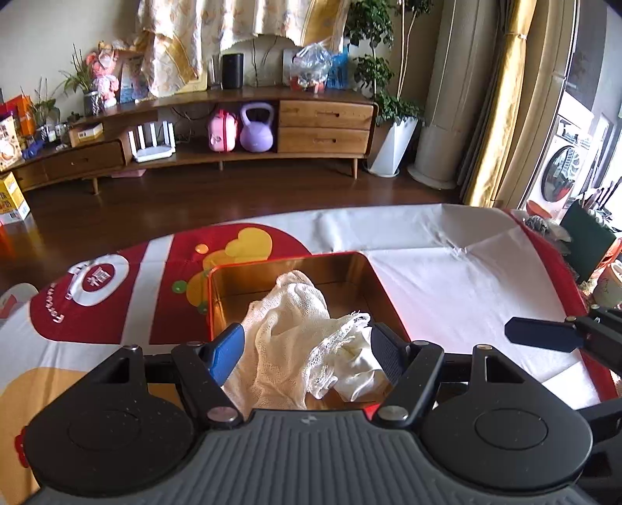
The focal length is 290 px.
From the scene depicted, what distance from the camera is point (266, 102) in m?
1.317

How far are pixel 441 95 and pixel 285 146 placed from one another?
968 millimetres

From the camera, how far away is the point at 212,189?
1464 mm

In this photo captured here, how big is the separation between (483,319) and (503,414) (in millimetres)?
373

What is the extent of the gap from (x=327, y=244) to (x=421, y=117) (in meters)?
1.391

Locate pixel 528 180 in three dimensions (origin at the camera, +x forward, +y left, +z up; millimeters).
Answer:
(1346, -1346, 476)

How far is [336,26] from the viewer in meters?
1.176

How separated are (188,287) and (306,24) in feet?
5.068

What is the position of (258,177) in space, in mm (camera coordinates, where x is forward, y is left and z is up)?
(1590, 279, 460)

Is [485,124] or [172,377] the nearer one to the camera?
[172,377]

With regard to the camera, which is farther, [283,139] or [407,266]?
[283,139]

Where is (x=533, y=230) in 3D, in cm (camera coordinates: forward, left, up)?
(44.1, -44.1, 5.5)

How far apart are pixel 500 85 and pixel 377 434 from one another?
1709 mm

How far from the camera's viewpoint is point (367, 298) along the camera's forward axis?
13.35 inches

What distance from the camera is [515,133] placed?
1.242 m

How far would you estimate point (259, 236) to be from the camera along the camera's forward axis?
1.468 feet

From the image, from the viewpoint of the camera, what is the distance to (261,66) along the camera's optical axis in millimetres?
1419

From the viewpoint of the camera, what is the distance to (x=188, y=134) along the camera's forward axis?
1.549m

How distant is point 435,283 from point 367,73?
1462 millimetres

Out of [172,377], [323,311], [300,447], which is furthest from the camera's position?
[323,311]

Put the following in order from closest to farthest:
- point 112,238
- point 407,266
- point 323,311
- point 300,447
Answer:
1. point 300,447
2. point 323,311
3. point 407,266
4. point 112,238

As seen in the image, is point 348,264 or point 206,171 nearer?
point 348,264

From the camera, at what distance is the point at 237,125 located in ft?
4.530
